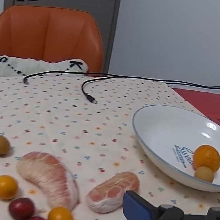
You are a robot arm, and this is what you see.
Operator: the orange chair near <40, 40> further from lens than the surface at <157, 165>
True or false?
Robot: True
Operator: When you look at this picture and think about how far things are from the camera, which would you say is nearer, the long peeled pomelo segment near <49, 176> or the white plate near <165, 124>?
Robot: long peeled pomelo segment
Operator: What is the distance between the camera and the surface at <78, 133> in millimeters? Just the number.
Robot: 346
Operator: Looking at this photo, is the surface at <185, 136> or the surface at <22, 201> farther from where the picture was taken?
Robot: surface at <185, 136>
